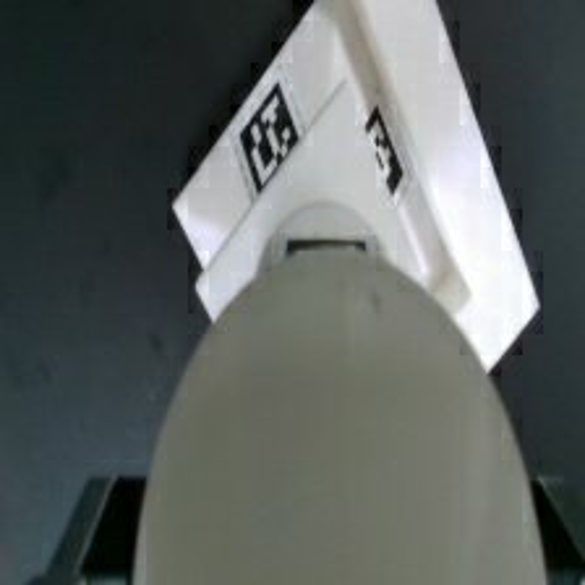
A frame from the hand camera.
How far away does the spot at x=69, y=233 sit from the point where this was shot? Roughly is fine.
Somewhere near 19 cm.
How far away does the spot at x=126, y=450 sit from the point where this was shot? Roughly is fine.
Somewhere near 20 cm.
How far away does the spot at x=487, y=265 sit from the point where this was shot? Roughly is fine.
Somewhere near 16 cm.
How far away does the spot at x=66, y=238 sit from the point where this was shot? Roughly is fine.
Somewhere near 19 cm.
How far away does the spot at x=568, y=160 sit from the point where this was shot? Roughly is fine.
Somewhere near 18 cm.
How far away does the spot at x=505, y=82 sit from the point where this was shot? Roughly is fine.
Somewhere near 18 cm.
